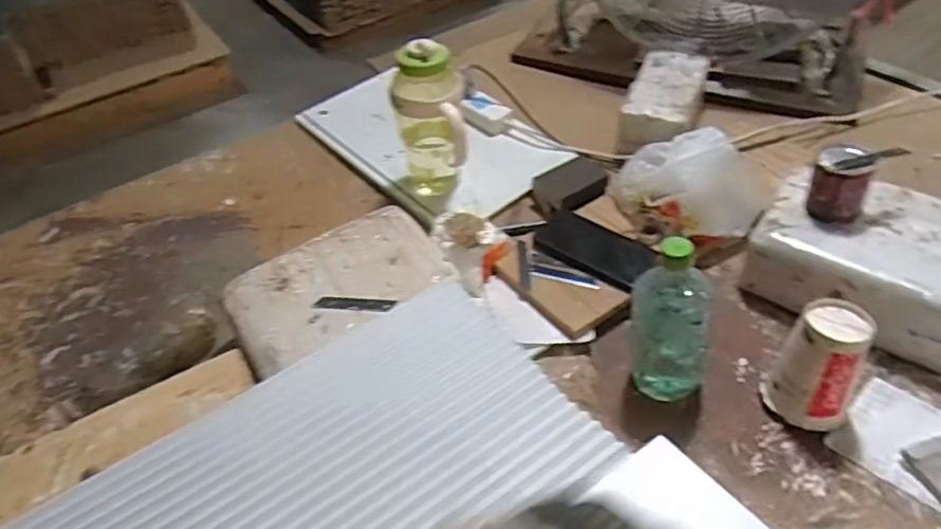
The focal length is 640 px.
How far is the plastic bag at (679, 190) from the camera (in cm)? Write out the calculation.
Opposite edges: (606, 189), (771, 189)
Physical span: about 23.2 cm
Span in pixels = 771 - 606 = 165 px
Distance from the camera = focal length * physical span / span in pixels = 640 * 23.2 / 165 = 90.0 cm
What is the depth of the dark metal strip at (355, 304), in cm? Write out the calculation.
Opposite edges: (315, 302), (394, 306)
Physical span: about 9.4 cm
Span in pixels = sqrt((394 - 315)^2 + (306 - 302)^2) = 79 px
Distance from the camera = focal length * physical span / span in pixels = 640 * 9.4 / 79 = 76.2 cm
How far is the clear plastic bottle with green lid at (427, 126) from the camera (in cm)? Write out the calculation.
Opposite edges: (424, 38), (430, 196)
Physical span: about 23.1 cm
Span in pixels = sqrt((430 - 424)^2 + (196 - 38)^2) = 158 px
Distance from the camera = focal length * physical span / span in pixels = 640 * 23.1 / 158 = 93.6 cm
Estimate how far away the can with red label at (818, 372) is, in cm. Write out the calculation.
Opposite edges: (839, 299), (793, 426)
Physical span: about 14.0 cm
Span in pixels = sqrt((839 - 793)^2 + (426 - 299)^2) = 135 px
Distance from the camera = focal length * physical span / span in pixels = 640 * 14.0 / 135 = 66.4 cm
